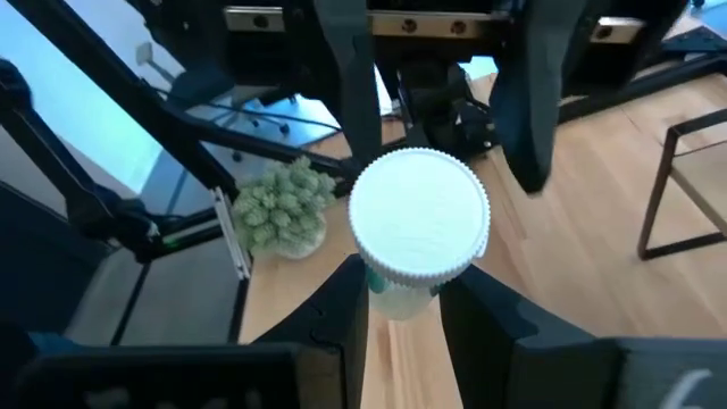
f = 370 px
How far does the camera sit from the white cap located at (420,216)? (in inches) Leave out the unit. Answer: 2.7
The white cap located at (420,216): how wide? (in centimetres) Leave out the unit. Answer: 2.6
